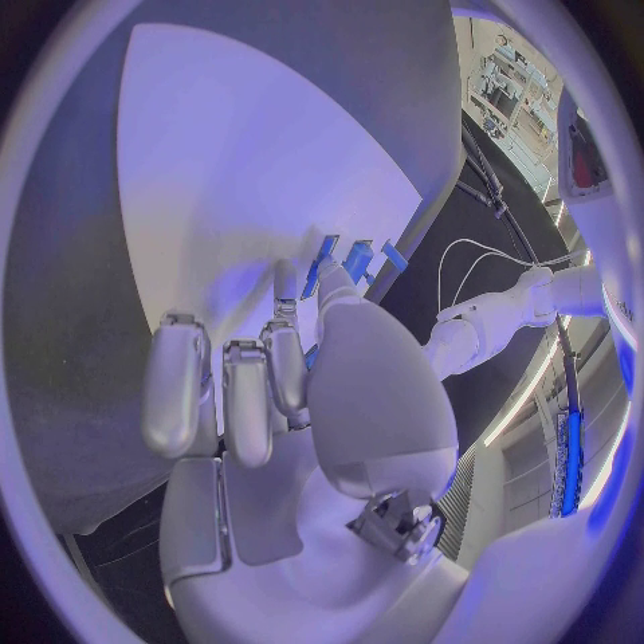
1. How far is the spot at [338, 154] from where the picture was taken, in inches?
Around 3.7 in
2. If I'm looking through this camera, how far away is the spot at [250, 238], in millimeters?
Around 92 mm
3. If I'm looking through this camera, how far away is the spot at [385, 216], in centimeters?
Around 20.5 cm
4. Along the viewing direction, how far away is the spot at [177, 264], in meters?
Around 0.068 m
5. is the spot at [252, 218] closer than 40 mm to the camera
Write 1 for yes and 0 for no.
0
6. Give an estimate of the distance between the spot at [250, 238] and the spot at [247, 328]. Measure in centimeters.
Around 7.0 cm
